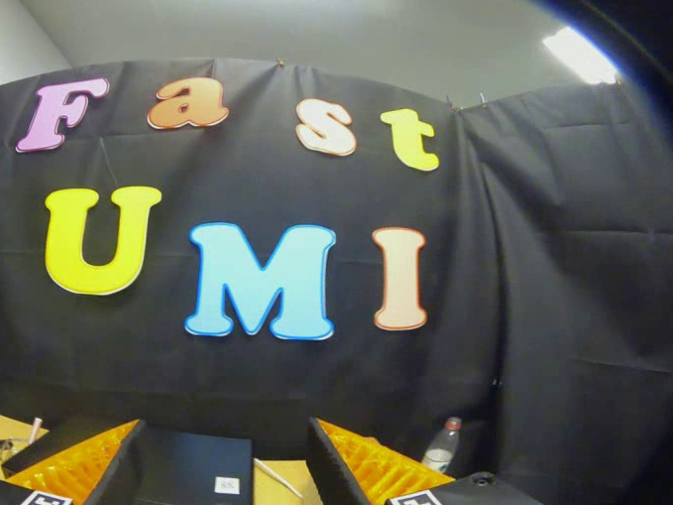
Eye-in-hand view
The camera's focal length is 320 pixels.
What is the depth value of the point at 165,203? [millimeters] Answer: 634 millimeters
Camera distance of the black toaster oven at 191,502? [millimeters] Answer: 221 millimeters
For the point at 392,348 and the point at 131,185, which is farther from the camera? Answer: the point at 392,348
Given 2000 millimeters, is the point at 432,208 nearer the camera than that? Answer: yes
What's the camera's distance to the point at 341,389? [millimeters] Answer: 719 millimeters
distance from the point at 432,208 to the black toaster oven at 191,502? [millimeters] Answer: 926 millimeters
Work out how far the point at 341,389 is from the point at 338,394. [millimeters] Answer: 16 millimeters
